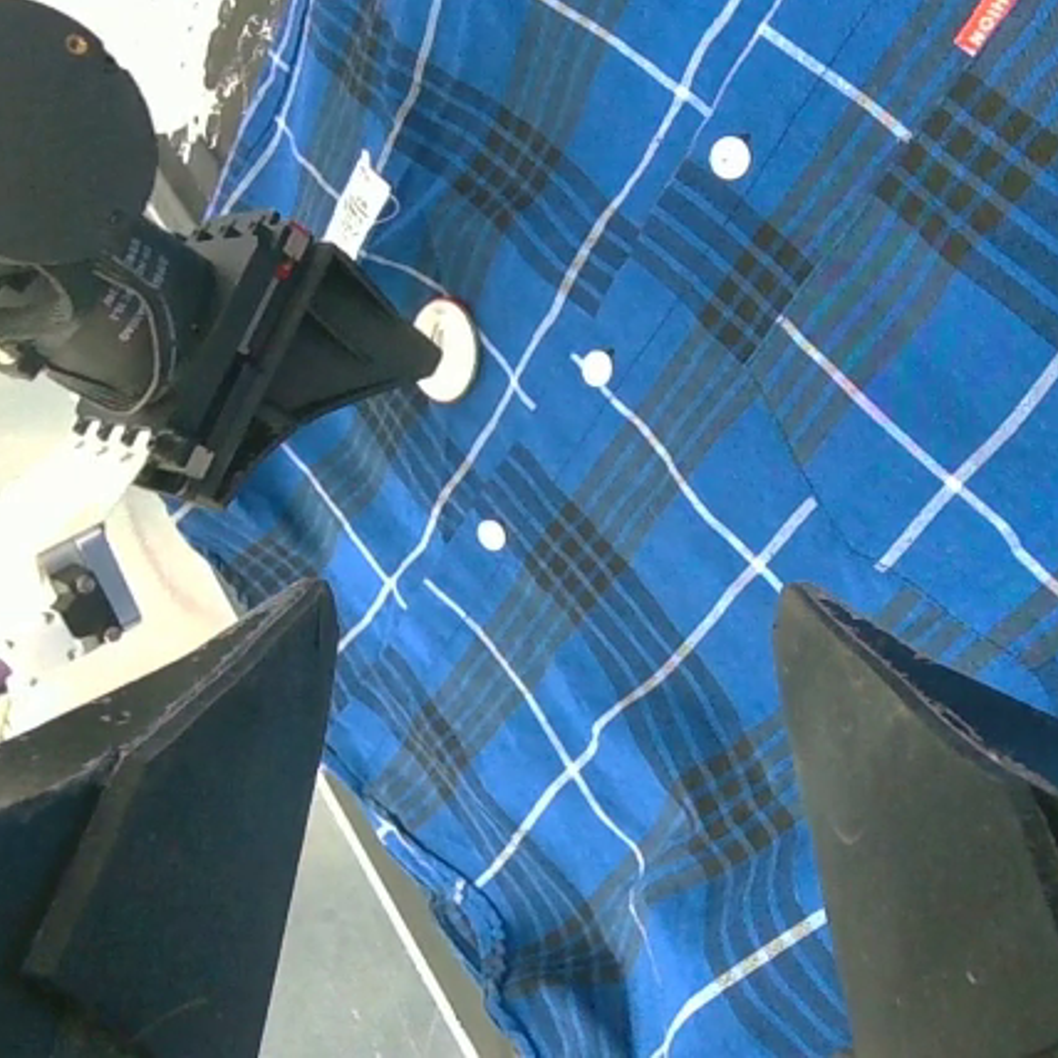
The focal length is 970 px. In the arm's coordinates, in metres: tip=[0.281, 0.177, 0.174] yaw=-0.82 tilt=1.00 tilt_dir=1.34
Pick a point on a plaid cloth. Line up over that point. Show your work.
Plaid cloth: pixel (987, 365)
Spot straight below the gripper: (937, 500)
Offset right in the picture: about 0.012 m
Offset up in the picture: about 0.037 m
Picture right, in the arm's axes = (cos(yaw), sin(yaw)) = (cos(-0.82), sin(-0.82)) = (0.682, -0.731)
Picture up, in the arm's axes = (-sin(yaw), cos(yaw)) = (0.731, 0.682)
Move = offset right * picture right + offset up * picture up = 0.012 * (0.682, -0.731) + 0.037 * (0.731, 0.682) = (0.035, 0.016) m
New position = tip + move = (0.281, 0.177) + (0.035, 0.016) = (0.316, 0.193) m
Length of the move = sqrt(0.035^2 + 0.016^2) = 0.038 m
Lined up to begin with (within 0.02 m)? 0.038 >= 0.02, so no
